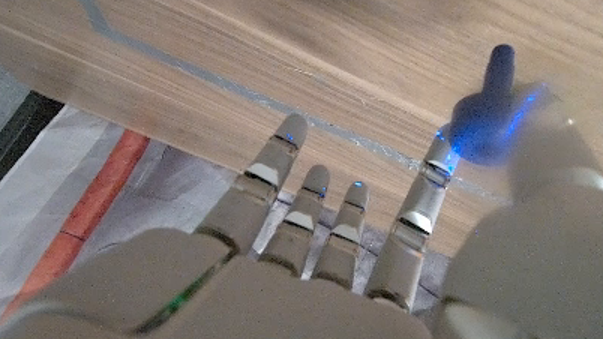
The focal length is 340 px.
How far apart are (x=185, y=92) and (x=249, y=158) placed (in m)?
0.13

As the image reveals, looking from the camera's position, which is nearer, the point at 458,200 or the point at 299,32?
the point at 299,32

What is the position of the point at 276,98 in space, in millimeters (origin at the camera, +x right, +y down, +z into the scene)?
(-21, -63, 343)

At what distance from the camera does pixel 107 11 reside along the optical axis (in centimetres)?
33.2

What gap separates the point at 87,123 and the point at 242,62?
0.39 metres

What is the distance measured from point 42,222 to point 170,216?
163 millimetres

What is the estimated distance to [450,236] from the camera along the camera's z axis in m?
0.48

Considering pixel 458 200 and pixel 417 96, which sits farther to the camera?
pixel 458 200

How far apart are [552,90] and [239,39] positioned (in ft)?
0.77

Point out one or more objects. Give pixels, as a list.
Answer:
- blue peg (491,101)

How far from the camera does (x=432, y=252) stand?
0.58 metres

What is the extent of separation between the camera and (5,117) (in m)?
0.58

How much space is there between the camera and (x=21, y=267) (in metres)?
0.52

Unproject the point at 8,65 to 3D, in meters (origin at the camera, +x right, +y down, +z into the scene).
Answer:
(-0.385, -0.125, 0.536)

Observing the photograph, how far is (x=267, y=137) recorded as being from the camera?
1.393 feet

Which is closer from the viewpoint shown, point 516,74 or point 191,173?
point 516,74

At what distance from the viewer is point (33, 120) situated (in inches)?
23.33

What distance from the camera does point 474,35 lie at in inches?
7.73
